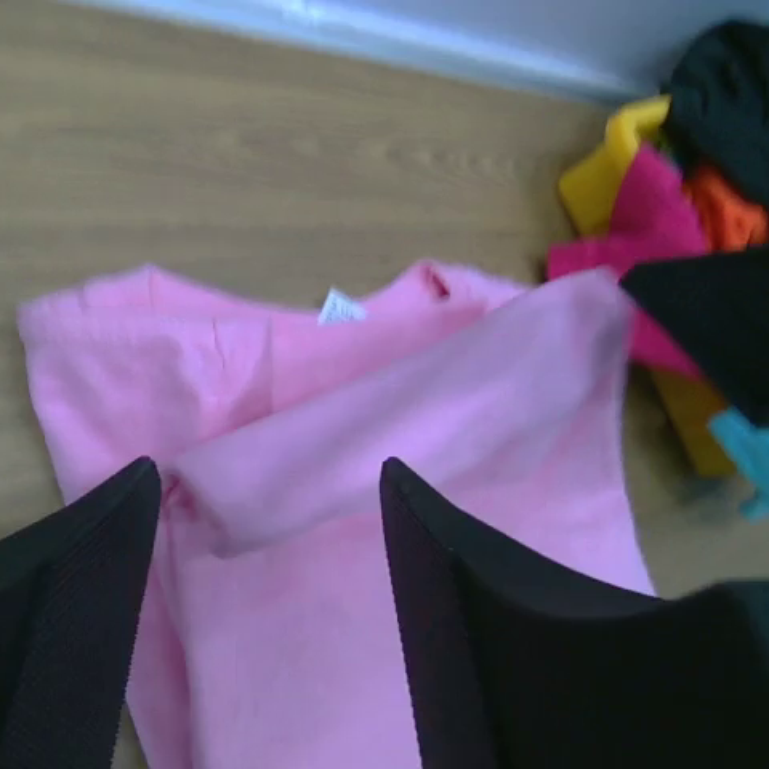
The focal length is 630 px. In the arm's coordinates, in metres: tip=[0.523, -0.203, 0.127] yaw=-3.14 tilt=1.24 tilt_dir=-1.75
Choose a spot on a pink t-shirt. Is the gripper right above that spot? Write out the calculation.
Pink t-shirt: pixel (229, 616)
Where the gripper would land: (144, 520)
Error right in the picture ≈ 0.025 m
Error up in the picture ≈ -0.034 m
Picture right, in the arm's axes = (cos(yaw), sin(yaw)) = (cos(-3.14), sin(-3.14)) = (-1.000, -0.002)
Picture up, in the arm's axes = (-sin(yaw), cos(yaw)) = (0.002, -1.000)
Move = error right · picture right + error up · picture up = 0.025 · (-1.000, -0.002) + (-0.034) · (0.002, -1.000) = (-0.025, 0.034) m
New position = tip + move = (0.523, -0.203) + (-0.025, 0.034) = (0.498, -0.169) m
Distance to move = √((-0.025)² + 0.034²) = 0.042 m
Lined up (within 0.02 m)? 0.042 ≥ 0.02, so no
